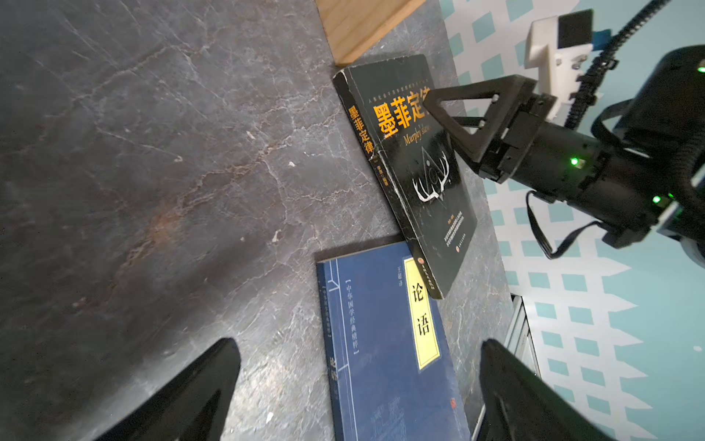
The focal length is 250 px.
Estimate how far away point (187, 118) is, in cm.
12.9
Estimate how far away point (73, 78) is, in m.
0.102
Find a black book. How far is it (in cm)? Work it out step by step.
Pixel: (419, 172)
Endpoints: (375, 62), (463, 260)
Size in the image = √((463 − 375)² + (260 − 62)²) = 217 px
Physical size ≈ 21.5 cm
Distance = focal length × physical size ÷ size in the image = 250 × 21.5 ÷ 217 = 24.8 cm
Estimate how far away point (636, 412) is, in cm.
42.2
